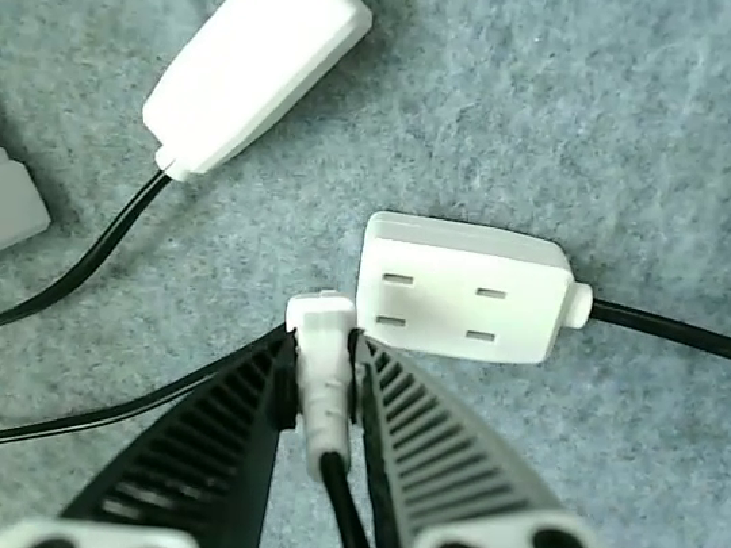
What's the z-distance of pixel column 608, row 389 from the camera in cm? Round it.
17 centimeters.
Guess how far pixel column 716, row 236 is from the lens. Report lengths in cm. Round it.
15 centimeters.
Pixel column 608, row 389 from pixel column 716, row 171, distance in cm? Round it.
6 centimeters.
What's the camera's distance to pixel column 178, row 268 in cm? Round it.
17 centimeters.
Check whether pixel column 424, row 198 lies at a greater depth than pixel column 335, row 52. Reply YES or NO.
YES.
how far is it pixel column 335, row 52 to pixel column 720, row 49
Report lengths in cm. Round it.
8 centimeters.
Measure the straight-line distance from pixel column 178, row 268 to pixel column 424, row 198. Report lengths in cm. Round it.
7 centimeters.
